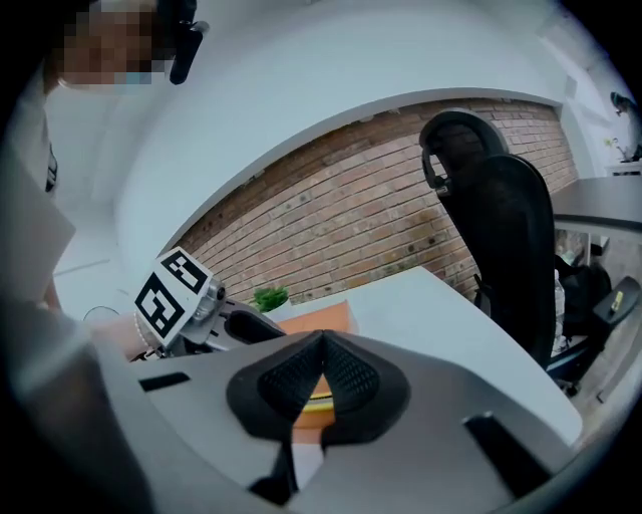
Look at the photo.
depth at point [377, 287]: 53.3 centimeters
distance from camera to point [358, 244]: 70.4 centimeters
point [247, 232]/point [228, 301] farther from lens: point [247, 232]
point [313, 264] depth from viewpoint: 77.1 centimeters
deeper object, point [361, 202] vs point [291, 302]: point [291, 302]
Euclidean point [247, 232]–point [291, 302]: 48.2 centimeters
